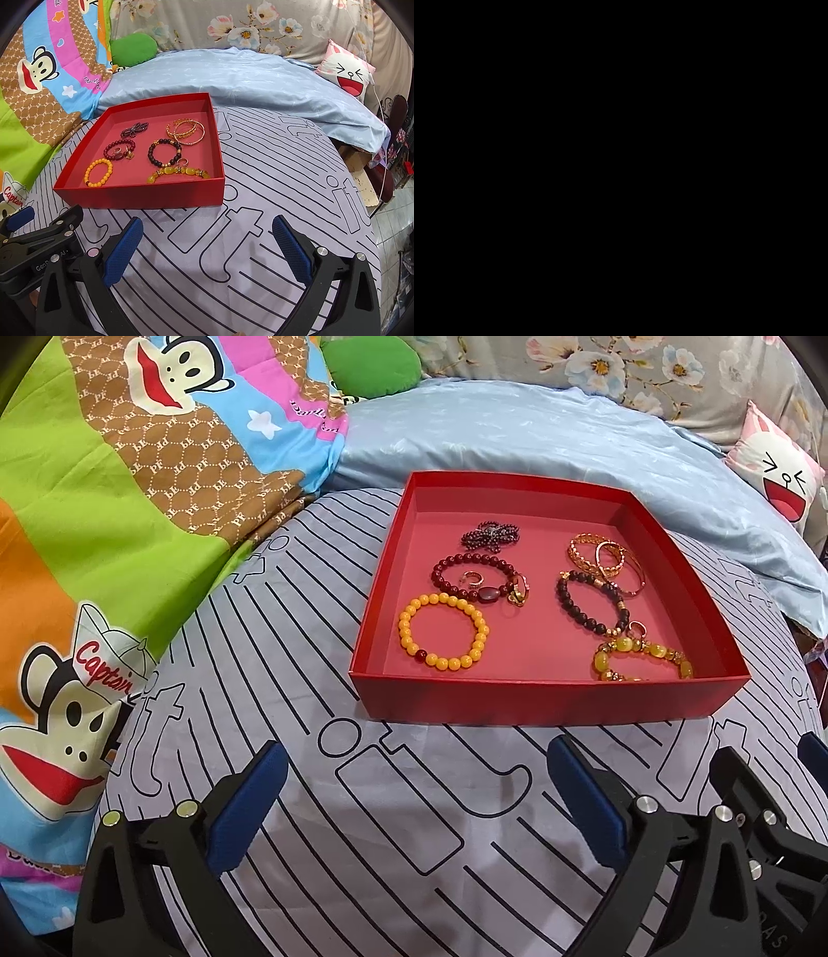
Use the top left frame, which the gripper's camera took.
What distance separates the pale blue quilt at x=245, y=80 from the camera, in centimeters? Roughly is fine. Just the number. 42
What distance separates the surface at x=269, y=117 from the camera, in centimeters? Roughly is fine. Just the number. 33
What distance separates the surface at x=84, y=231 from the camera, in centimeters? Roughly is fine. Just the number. 16
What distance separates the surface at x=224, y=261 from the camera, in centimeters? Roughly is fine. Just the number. 15
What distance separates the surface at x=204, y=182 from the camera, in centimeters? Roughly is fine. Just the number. 15
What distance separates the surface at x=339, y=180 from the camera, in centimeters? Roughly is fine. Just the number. 20
